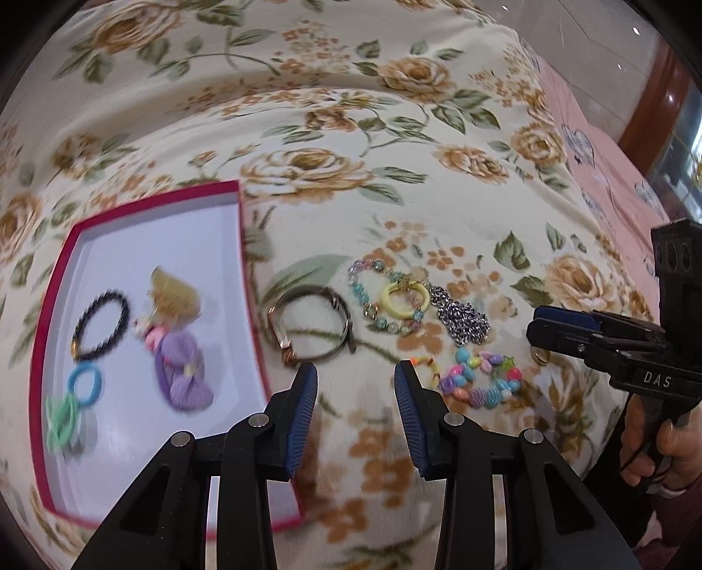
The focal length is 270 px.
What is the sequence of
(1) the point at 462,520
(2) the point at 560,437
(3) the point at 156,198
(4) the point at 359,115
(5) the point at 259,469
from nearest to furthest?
(1) the point at 462,520, (5) the point at 259,469, (2) the point at 560,437, (3) the point at 156,198, (4) the point at 359,115

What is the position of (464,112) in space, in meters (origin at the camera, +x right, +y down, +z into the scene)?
(0.245, -0.421, 0.461)

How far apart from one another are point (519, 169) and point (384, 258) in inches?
16.22

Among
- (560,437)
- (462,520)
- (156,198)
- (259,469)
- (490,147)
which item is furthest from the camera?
(490,147)

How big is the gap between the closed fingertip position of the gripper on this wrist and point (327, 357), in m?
0.052

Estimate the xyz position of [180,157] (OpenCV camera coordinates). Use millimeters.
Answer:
(-235, -192, 268)

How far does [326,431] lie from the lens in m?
0.148

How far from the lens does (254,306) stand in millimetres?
193

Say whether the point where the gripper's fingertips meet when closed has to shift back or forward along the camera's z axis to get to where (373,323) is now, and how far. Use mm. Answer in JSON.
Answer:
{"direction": "forward", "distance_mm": 68}

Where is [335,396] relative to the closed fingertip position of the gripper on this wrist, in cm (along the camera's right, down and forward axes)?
(-1.2, 2.6, 3.2)

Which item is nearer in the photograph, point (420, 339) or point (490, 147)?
point (420, 339)

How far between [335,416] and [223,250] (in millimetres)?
166

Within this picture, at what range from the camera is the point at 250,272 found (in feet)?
0.680

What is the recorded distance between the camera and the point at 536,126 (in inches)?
16.79

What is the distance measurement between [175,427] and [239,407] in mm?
49

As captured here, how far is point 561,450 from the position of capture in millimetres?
146

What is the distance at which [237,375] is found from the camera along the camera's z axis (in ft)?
0.531

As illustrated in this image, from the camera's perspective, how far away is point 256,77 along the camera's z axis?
0.319 meters

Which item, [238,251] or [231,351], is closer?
[231,351]

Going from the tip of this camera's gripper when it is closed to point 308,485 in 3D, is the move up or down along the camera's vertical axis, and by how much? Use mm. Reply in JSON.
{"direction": "down", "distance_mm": 73}

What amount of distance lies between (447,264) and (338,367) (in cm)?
14.0

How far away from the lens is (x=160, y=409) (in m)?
0.135

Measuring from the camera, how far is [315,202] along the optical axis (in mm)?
253

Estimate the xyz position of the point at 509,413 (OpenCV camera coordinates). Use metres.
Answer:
(0.112, 0.083, 0.162)

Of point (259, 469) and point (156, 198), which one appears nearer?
point (259, 469)

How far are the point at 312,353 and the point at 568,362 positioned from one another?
233 mm

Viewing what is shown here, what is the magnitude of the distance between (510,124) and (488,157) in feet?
0.601
